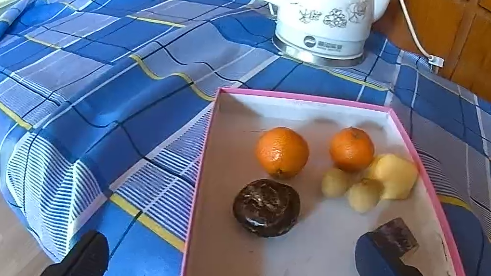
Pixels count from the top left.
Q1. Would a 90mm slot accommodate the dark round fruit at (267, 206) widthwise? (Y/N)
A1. Y.

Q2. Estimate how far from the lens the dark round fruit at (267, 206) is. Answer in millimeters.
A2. It's about 194mm away.

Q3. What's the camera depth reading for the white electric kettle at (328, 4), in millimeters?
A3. About 357mm from the camera.

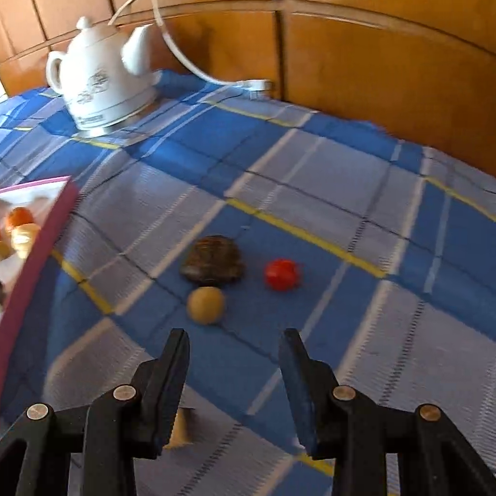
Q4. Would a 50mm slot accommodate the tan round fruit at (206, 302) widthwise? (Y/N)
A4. Y.

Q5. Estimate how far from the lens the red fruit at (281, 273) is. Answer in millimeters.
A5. It's about 224mm away.

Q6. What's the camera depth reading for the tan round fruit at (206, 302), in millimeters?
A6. About 214mm from the camera.

